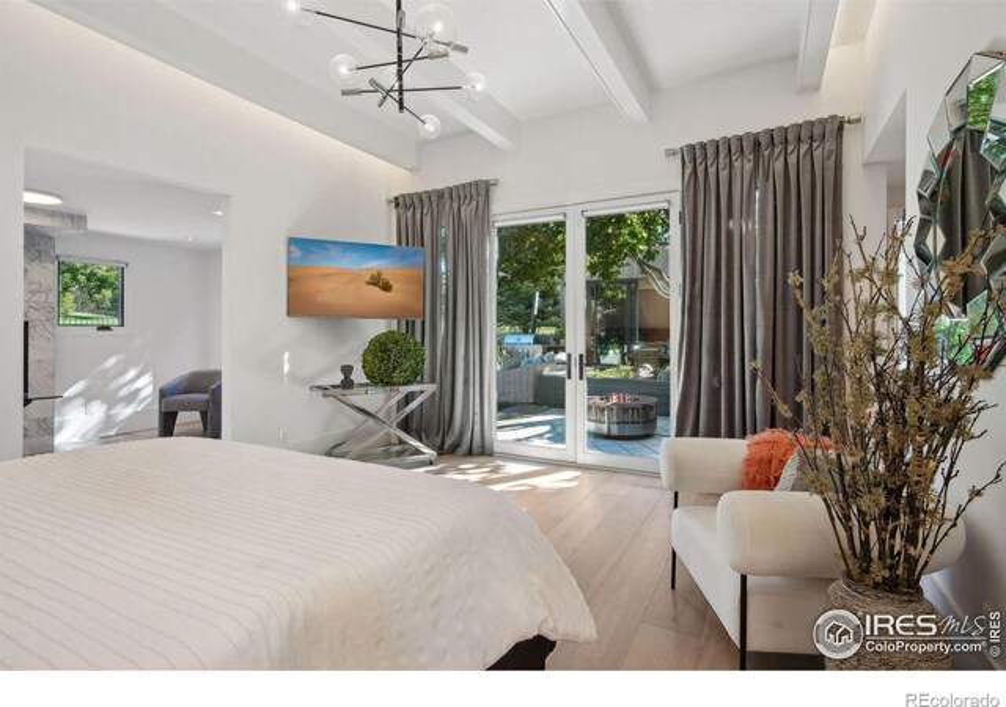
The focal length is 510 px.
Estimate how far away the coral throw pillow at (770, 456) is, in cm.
209.4
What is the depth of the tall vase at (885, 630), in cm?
118.3
